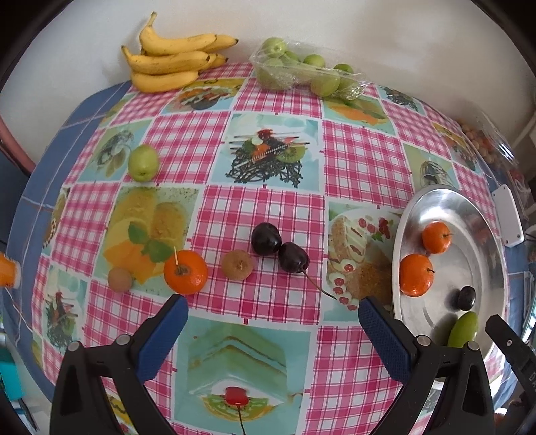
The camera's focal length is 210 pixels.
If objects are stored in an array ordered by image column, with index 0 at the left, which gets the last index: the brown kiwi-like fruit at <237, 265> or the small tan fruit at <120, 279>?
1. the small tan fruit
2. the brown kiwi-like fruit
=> 2. the brown kiwi-like fruit
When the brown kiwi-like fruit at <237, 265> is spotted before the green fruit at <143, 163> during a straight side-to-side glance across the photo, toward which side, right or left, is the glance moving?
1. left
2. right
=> 1. left
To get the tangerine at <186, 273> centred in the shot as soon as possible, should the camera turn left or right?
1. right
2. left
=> 2. left
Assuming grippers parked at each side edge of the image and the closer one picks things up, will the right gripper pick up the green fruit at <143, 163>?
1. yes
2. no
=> 2. no
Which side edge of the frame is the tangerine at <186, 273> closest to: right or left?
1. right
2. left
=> 2. left
